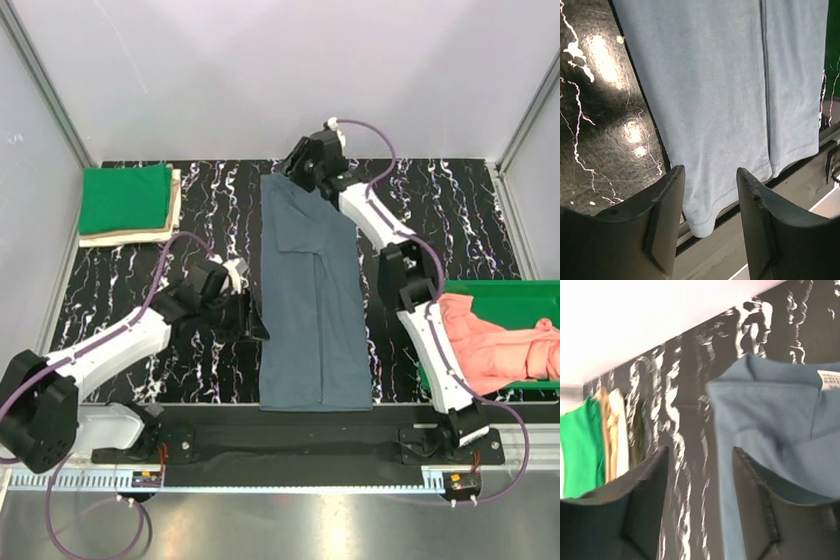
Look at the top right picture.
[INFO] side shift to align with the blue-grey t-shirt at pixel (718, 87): 0.006 m to the right
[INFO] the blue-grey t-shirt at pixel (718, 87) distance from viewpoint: 0.221 m
